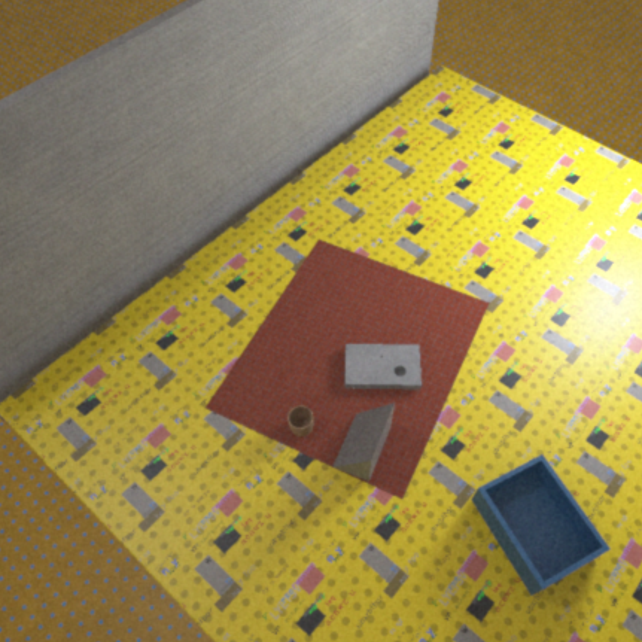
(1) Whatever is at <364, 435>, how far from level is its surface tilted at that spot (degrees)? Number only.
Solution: 55
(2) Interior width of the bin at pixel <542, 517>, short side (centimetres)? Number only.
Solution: 10.7
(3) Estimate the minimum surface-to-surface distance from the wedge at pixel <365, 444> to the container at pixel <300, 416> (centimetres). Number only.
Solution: 5.9
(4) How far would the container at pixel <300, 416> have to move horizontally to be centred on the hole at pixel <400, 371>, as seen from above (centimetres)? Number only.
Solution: 20.2
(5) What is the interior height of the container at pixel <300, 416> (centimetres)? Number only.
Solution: 3.5
